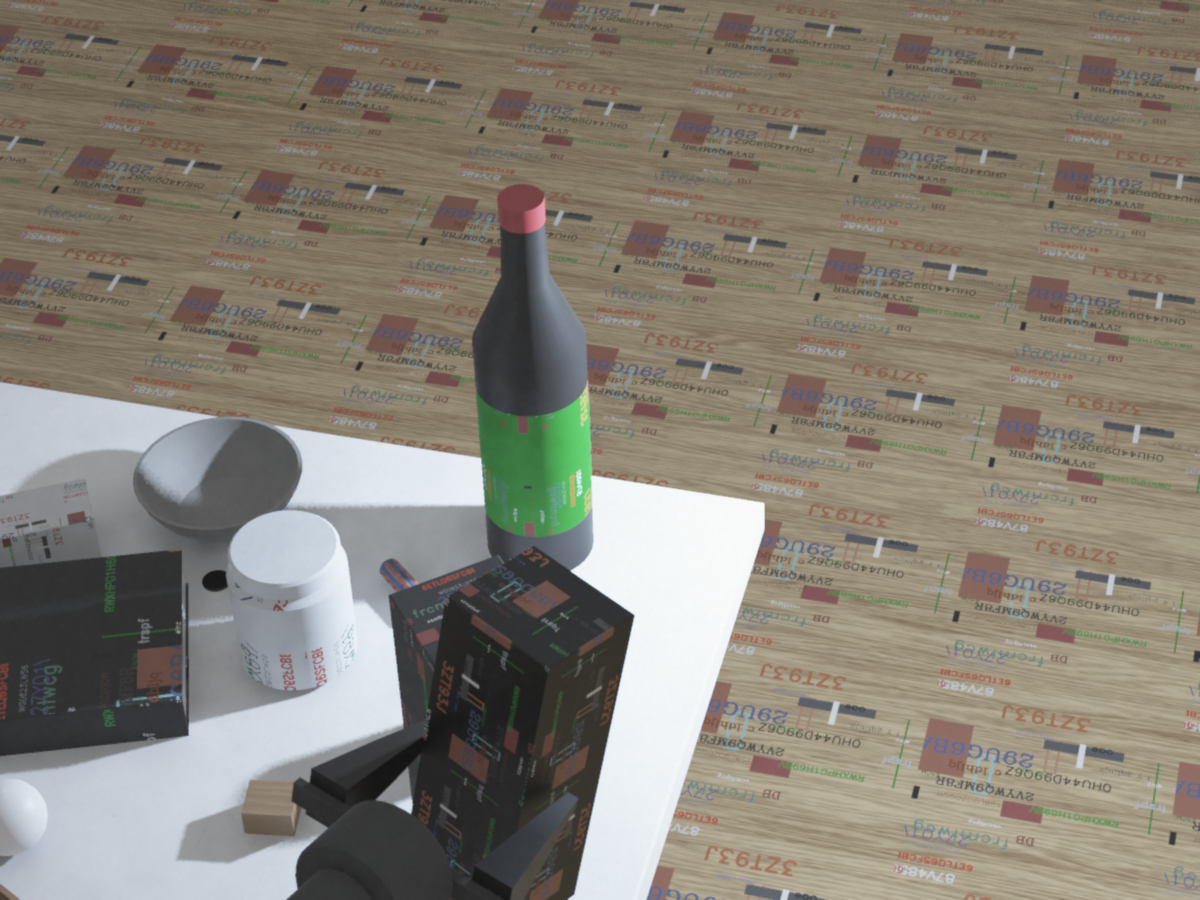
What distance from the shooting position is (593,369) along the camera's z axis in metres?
3.064

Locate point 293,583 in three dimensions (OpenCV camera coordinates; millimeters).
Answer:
(-199, 86, 1692)

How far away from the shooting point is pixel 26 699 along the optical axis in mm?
1713

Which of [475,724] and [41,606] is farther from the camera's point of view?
[41,606]

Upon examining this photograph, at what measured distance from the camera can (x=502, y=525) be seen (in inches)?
71.31

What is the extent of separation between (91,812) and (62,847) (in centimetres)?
3.2

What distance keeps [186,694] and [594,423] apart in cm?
127.9

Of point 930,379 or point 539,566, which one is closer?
point 539,566

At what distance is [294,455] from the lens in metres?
1.884

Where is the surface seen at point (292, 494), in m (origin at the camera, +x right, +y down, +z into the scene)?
(-0.218, 0.032, 1.852)

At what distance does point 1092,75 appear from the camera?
11.466 ft

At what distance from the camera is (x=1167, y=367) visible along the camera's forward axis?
303.8 cm

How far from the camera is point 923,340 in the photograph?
308.7 centimetres

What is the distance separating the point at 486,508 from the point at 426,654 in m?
0.353

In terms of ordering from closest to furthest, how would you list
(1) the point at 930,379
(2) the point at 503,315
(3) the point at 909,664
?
(2) the point at 503,315, (3) the point at 909,664, (1) the point at 930,379

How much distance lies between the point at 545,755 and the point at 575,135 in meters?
2.226

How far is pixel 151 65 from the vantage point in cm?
357.6
